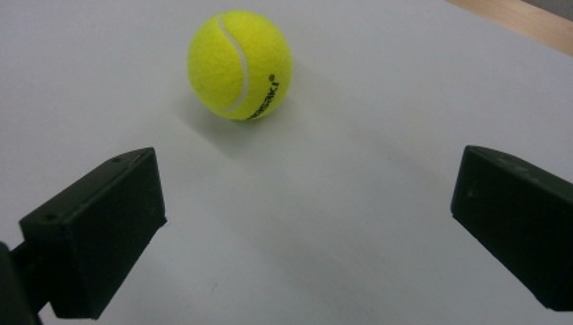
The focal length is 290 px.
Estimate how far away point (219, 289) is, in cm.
15.8
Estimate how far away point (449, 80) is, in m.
0.24
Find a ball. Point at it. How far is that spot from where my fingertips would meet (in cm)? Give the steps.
Where the fingertips would meet: pixel (309, 179), depth ≈ 11.2 cm
Ball: pixel (239, 60), depth ≈ 16.1 cm
Forward = object depth - fingertip depth = 16.1 - 11.2 = 4.9 cm
Right of the fingertips ≈ -3.4 cm
Down from the fingertips ≈ -6.2 cm
Distance = √(forward² + right² + down²) = √(4.9² + (-3.4)² + (-6.2)²) = 8.6 cm
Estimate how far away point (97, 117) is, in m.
0.21
